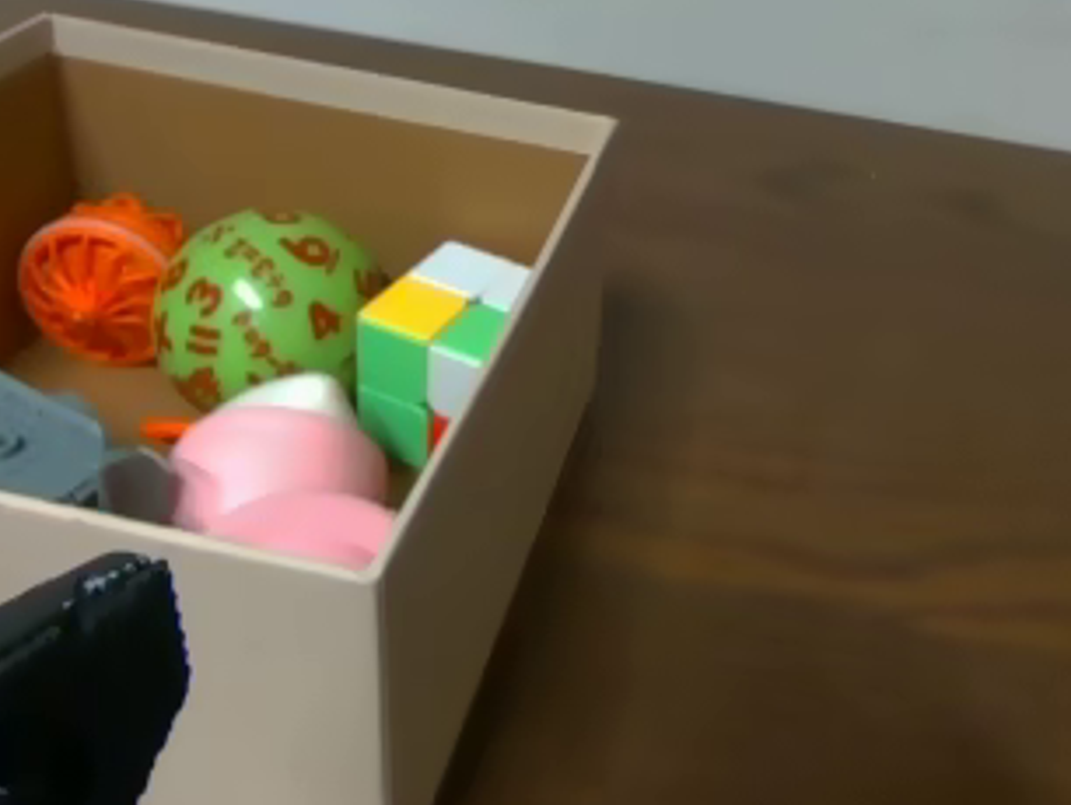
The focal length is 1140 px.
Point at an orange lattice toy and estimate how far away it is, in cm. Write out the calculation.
Position in the image: (96, 253)
Endpoints: (75, 353), (115, 197)
Apparent span = √((115 − 75)² + (353 − 197)²) = 161 px
True span ≈ 5.1 cm
Distance from the camera = focal length × true span / apparent span = 1140 × 5.1 / 161 = 36.1 cm
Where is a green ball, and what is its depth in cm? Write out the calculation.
Position in the image: (274, 281)
Endpoints: (157, 318), (383, 290)
Apparent span = √((383 − 157)² + (318 − 290)²) = 228 px
True span ≈ 6.2 cm
Distance from the camera = focal length × true span / apparent span = 1140 × 6.2 / 228 = 31.0 cm
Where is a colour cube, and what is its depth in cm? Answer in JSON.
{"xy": [428, 323], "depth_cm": 31.2}
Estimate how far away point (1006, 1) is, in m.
0.566
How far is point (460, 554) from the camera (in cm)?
23.1
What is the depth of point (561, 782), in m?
0.262
